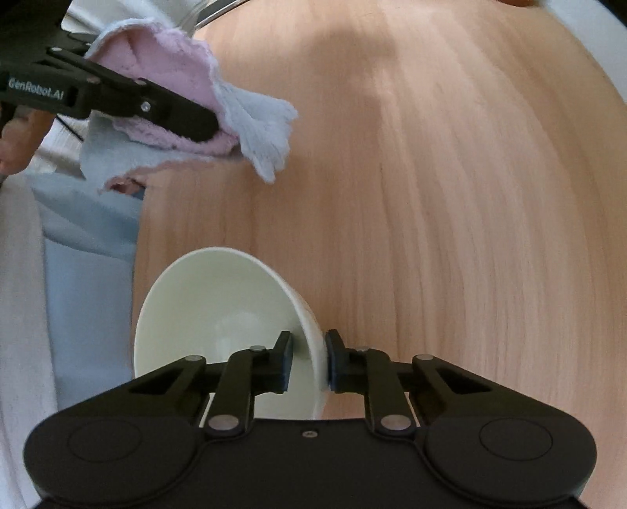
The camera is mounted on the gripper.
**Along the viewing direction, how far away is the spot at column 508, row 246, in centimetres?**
About 12.4 centimetres.

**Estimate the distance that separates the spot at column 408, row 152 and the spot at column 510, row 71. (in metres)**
About 0.113 metres.

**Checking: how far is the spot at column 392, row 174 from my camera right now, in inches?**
About 6.0 inches.

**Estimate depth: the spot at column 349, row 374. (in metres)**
About 0.094 metres.

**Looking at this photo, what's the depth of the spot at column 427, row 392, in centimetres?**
About 7.3 centimetres.

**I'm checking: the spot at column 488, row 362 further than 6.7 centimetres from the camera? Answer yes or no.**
Yes.

